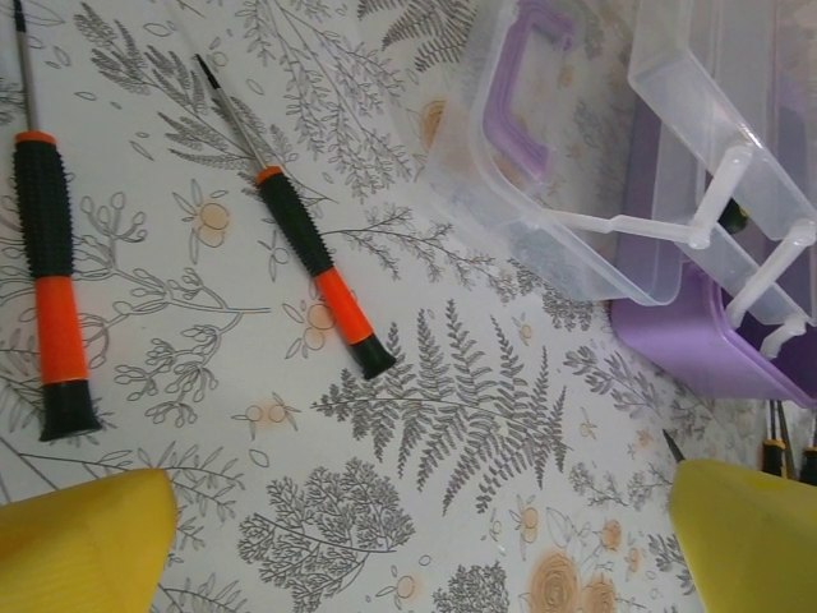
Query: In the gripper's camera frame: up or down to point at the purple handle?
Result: Up.
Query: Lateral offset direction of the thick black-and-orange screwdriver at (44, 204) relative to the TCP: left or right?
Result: Left.
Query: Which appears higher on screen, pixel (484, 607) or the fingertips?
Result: The fingertips.
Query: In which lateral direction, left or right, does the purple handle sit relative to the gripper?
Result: Right.
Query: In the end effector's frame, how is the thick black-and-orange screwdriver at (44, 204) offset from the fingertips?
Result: Left 0.114 m, up 0.034 m, forward 0.079 m.
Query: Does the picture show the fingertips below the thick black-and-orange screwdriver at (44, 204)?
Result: Yes.
